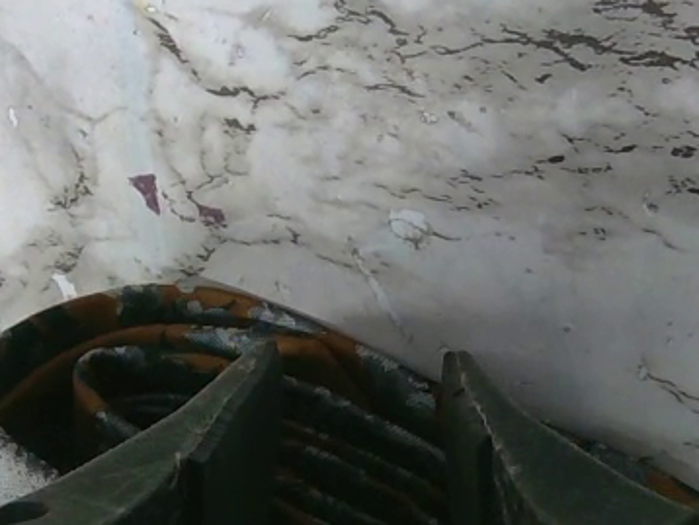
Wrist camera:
Query: What distance separates the surface at x=338, y=295 from the camera? A rough figure will do.
Result: It's about 6 inches away.
Query: So how far away from us is the surface at x=555, y=438 in this picture? A rough figure will do.
Result: Roughly 4 inches from the viewpoint.
Query: Would you say the surface at x=327, y=295 lies more than 4 inches from where the camera is?
Result: Yes
Query: how far is it the surface at x=110, y=120 to the surface at x=555, y=438
A rough figure will do.
Result: Best guess: 5 inches.
Query: Not the pixel distance, the real one: how far is the surface at x=571, y=188 from the surface at x=327, y=295? A rough figure will do.
Result: roughly 2 inches
Query: Tell me the distance from the viewpoint to the surface at x=662, y=145. A rough figure will do.
Result: About 4 inches from the camera.
Query: Estimate depth: the surface at x=110, y=120. A rough figure will do.
Result: It's roughly 7 inches from the lens.
Query: camera to the surface at x=571, y=188 distance pls
A rough figure will do.
Result: Close to 5 inches.
